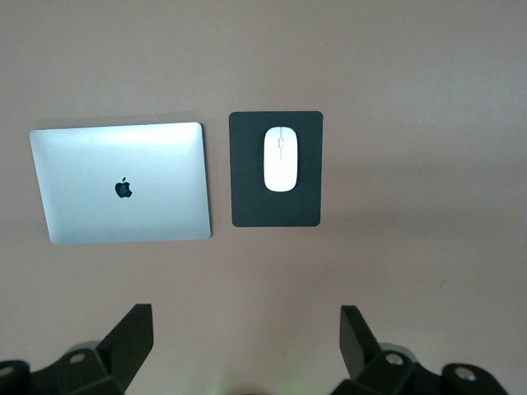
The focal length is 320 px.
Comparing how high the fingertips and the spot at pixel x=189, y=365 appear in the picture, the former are higher.
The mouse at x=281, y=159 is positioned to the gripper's right.
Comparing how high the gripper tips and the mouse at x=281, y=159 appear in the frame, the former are lower.
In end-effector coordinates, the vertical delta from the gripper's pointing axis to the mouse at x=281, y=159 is 10.0 cm up.
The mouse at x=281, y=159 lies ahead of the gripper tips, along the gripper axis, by 41.0 cm.
